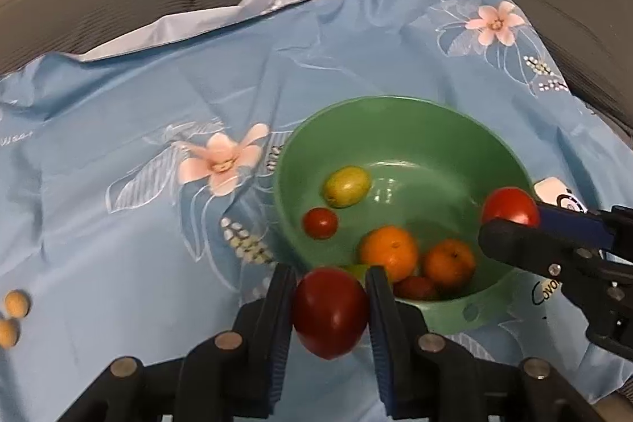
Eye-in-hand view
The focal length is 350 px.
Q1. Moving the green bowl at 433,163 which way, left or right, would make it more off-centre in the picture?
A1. right

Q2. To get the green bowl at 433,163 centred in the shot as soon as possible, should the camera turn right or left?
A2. right

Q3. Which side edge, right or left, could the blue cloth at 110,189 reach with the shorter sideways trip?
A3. left

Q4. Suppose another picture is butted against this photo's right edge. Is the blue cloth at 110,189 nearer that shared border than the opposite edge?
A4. no

